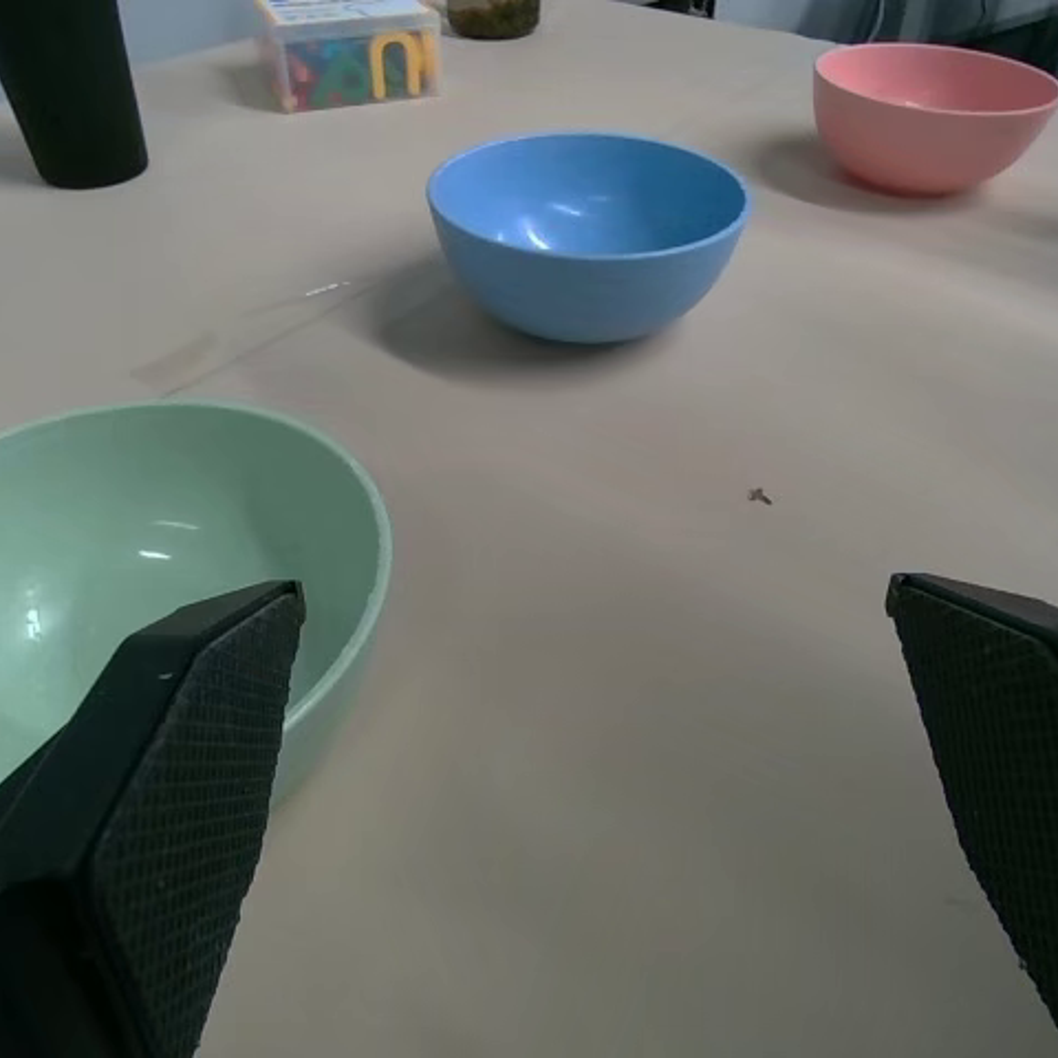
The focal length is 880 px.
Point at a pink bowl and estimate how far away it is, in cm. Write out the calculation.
Pixel: (942, 115)
Opposite edges: (814, 107), (1037, 132)
Apparent size = √((1037 - 814)² + (132 - 107)²) = 224 px
Actual size ≈ 11.2 cm
Depth = focal length × actual size / apparent size = 880 × 11.2 / 224 = 44.0 cm
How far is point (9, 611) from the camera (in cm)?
24.0
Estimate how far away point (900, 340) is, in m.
0.37
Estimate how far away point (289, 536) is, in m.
0.25
